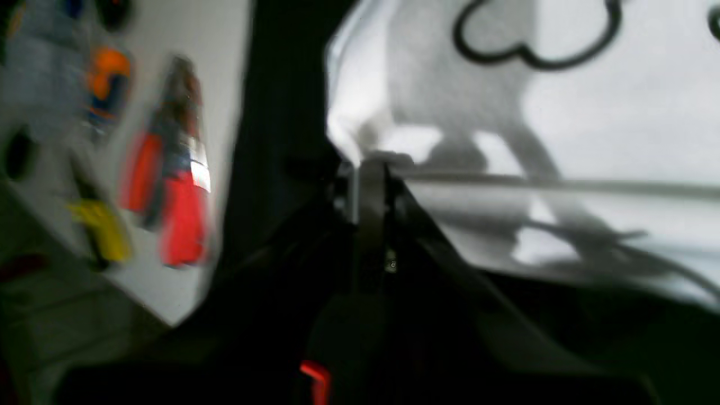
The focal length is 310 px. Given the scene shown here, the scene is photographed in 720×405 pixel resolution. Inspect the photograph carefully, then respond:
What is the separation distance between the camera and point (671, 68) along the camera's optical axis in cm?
11.4

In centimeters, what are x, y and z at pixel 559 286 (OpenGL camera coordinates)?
(9.0, -3.7, -14.0)

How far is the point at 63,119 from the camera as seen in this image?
389 mm

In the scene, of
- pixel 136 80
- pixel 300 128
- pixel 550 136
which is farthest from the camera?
pixel 136 80

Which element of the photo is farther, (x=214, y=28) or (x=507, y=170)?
(x=214, y=28)

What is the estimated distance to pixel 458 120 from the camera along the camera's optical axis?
0.510 feet

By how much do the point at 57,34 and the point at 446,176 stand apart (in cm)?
48.9

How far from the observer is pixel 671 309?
121 millimetres

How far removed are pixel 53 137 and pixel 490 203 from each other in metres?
0.580

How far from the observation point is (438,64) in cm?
15.8

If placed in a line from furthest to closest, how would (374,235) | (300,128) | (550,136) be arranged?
1. (300,128)
2. (550,136)
3. (374,235)

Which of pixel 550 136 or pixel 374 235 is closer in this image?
pixel 374 235

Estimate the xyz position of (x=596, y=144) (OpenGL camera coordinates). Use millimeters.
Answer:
(97, 26, -127)

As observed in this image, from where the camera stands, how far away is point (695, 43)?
110mm

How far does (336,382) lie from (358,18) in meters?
0.235

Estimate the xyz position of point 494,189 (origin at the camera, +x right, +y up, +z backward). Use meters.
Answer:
(0.062, 0.008, -0.148)

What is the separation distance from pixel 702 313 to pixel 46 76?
1.919 ft

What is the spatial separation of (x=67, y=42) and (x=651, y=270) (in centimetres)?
57.3

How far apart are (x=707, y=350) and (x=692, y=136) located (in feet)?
0.275

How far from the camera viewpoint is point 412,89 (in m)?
0.166

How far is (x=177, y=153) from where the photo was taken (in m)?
0.267

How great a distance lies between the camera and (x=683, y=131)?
11.3 centimetres

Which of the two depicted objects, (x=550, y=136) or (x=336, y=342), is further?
(x=336, y=342)
